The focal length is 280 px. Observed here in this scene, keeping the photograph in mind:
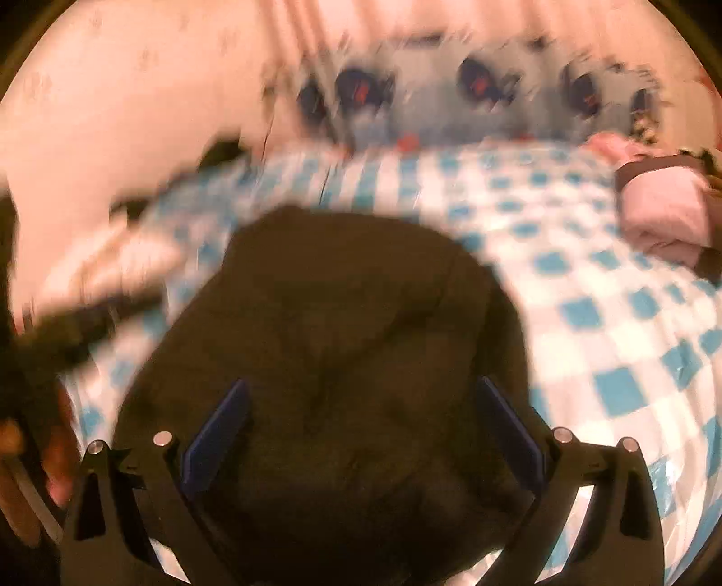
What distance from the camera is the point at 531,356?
0.822 ft

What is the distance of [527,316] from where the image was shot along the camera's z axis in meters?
0.298

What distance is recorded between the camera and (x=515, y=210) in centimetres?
52.1

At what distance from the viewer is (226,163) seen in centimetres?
67.9

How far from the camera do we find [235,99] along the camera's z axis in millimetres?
931

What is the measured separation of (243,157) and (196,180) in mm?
172

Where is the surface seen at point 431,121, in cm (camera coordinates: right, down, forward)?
(25.6, -66.7, 84.1)

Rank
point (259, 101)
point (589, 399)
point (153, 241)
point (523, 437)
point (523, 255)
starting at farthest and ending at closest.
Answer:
point (259, 101) > point (153, 241) > point (523, 255) > point (589, 399) > point (523, 437)

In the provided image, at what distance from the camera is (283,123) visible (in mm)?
1019

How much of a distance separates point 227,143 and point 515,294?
0.860 meters

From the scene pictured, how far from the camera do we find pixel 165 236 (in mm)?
560

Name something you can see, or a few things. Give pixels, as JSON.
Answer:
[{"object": "jacket", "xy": [343, 342]}]

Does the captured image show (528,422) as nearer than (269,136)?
Yes

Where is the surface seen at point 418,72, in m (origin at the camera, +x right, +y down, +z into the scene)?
(0.203, -0.824, 0.726)

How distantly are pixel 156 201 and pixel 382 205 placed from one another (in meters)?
0.642

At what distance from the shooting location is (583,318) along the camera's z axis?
0.261 m

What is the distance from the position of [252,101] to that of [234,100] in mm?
92

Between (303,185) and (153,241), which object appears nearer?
(153,241)
